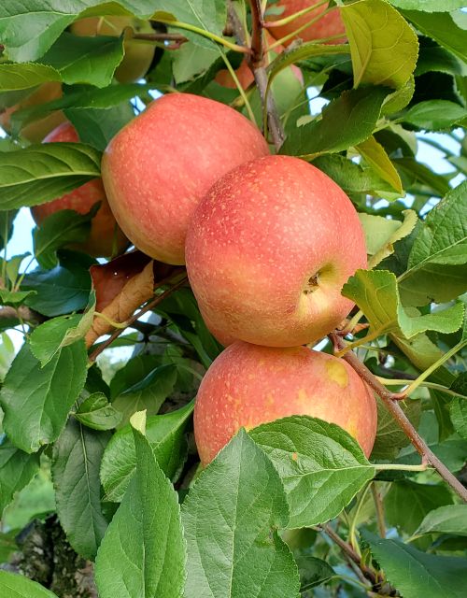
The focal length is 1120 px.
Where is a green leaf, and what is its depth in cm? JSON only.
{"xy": [80, 486], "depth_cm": 55.8}
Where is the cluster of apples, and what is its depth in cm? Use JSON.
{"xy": [245, 262], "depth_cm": 45.7}
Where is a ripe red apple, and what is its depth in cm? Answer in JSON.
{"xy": [274, 253], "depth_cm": 45.6}
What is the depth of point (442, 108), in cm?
57.5
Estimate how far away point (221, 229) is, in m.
0.464
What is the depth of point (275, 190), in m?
0.465
